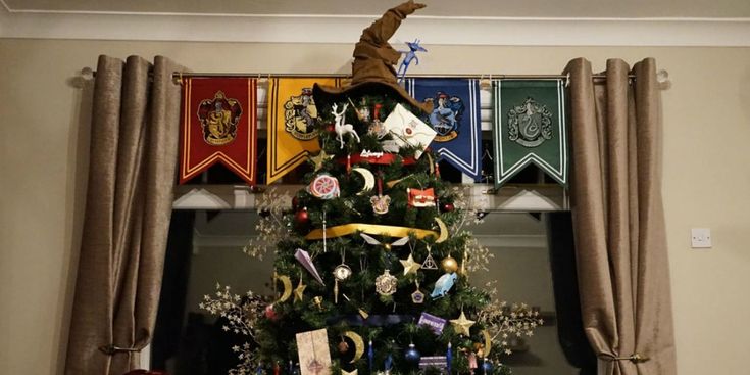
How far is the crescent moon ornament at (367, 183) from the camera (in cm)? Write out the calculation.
Opposite edges: (356, 167), (361, 194)
Physical size ~ 9.9 cm
Size in the image = sqrt((361 - 356)**2 + (194 - 167)**2) = 27 px
Focal length ~ 730 px
Depth = focal length * physical size / size in the image = 730 * 9.9 / 27 = 267.7 cm
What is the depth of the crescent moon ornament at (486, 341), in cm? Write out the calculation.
Opposite edges: (485, 328), (487, 357)
Physical size ~ 10.2 cm
Size in the image = sqrt((487 - 485)**2 + (357 - 328)**2) = 29 px
Depth = focal length * physical size / size in the image = 730 * 10.2 / 29 = 256.8 cm
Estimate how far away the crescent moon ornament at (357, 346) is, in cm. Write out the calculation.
Opposite edges: (346, 331), (355, 362)
Physical size ~ 10.8 cm
Size in the image = sqrt((355 - 346)**2 + (362 - 331)**2) = 32 px
Depth = focal length * physical size / size in the image = 730 * 10.8 / 32 = 246.4 cm
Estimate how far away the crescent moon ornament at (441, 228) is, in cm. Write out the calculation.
Opposite edges: (438, 217), (439, 243)
Physical size ~ 9.2 cm
Size in the image = sqrt((439 - 438)**2 + (243 - 217)**2) = 26 px
Depth = focal length * physical size / size in the image = 730 * 9.2 / 26 = 258.3 cm
